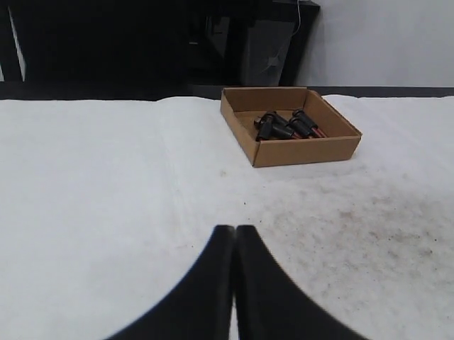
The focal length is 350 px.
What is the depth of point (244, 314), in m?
0.09
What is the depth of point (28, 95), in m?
0.51
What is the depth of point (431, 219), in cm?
41.5
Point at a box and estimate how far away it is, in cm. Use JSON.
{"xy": [243, 104], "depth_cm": 55.9}
